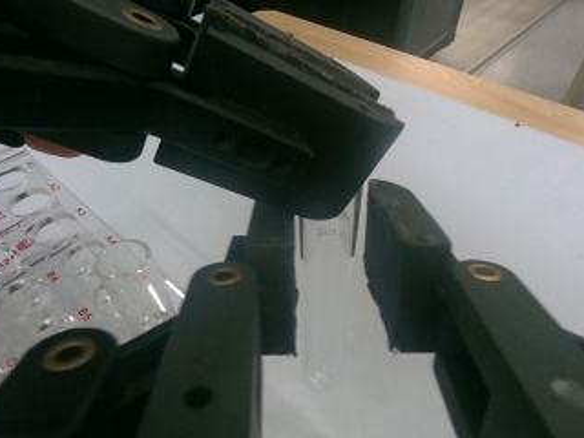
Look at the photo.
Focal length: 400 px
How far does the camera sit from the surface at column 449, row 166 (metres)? I'd estimate 0.297 metres.
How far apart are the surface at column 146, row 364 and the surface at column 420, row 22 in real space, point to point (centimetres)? Around 173.9 centimetres.
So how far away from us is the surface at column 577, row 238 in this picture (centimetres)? 24.7 centimetres, roughly.
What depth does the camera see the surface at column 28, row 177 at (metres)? About 0.189 metres from the camera.
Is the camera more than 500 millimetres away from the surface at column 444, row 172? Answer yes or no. No.
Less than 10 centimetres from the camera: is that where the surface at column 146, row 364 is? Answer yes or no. Yes.
